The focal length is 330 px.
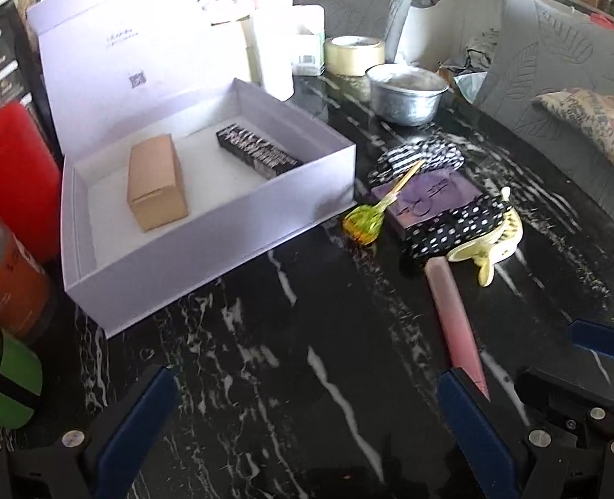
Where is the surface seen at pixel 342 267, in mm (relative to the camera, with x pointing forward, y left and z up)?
(234, -25, -13)

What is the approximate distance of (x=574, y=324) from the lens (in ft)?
0.484

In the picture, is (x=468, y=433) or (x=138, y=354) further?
(x=138, y=354)

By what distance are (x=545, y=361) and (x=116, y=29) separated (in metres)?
0.564

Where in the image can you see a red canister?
(8, 178)

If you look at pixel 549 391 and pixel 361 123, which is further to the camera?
pixel 361 123

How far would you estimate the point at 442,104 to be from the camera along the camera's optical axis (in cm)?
40.7

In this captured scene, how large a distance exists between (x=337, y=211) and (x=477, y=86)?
1772 mm

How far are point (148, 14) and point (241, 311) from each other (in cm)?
40.9

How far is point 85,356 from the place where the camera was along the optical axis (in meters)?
0.195

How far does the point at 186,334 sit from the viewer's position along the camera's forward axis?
20.6 cm

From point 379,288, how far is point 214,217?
0.118 meters

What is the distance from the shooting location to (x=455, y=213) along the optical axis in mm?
227

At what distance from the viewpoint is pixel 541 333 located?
18.6 cm

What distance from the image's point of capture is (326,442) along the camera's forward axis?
158 millimetres

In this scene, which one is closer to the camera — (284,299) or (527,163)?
(284,299)

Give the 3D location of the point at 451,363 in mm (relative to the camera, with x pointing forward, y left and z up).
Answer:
(182, -90, -69)

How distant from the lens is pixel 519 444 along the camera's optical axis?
60 millimetres
